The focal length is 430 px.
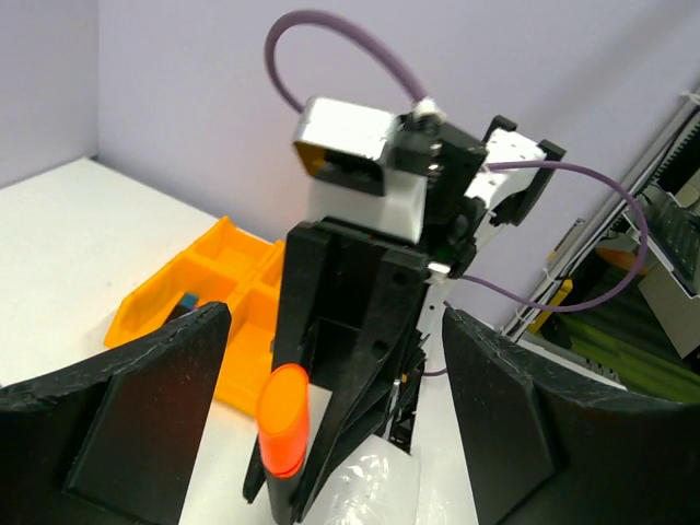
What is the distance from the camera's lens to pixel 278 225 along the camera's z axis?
948 millimetres

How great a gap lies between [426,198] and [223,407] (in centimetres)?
45.6

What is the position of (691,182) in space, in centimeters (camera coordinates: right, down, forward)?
(199.5, -49.3, 248.0)

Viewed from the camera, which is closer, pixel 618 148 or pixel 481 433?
pixel 481 433

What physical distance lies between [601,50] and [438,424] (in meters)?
0.629

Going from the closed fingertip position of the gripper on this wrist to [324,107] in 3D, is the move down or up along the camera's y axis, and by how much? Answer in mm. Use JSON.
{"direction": "up", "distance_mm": 84}

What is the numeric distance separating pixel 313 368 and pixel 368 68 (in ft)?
2.086

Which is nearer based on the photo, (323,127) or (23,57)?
(323,127)

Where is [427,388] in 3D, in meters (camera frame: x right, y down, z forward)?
(0.135, 0.214, 0.751)

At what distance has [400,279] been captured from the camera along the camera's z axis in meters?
0.198

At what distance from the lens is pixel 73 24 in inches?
30.12

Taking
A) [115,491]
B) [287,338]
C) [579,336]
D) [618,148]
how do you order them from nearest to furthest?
1. [115,491]
2. [287,338]
3. [618,148]
4. [579,336]

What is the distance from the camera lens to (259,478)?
189mm

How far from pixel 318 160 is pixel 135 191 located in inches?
32.86

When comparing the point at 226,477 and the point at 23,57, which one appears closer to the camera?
the point at 226,477

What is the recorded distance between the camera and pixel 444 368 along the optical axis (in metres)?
0.799

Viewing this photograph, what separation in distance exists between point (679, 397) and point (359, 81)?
9.749 feet

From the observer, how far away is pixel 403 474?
0.601 metres

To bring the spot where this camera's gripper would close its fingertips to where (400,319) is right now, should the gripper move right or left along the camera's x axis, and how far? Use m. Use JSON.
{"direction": "right", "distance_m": 0.029}

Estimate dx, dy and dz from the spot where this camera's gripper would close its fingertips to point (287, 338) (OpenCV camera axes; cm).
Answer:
(-2.4, 1.8, 5.8)

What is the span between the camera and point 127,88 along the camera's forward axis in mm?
869

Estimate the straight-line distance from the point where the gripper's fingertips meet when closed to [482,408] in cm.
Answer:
6.3

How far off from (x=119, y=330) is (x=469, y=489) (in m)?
0.542

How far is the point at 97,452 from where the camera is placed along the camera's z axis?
0.247ft

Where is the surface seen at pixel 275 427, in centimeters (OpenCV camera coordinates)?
(-2.4, 5.1, 13.5)

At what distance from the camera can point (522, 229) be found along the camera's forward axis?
2.686ft

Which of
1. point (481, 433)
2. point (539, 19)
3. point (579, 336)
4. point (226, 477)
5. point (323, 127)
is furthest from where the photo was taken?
point (579, 336)
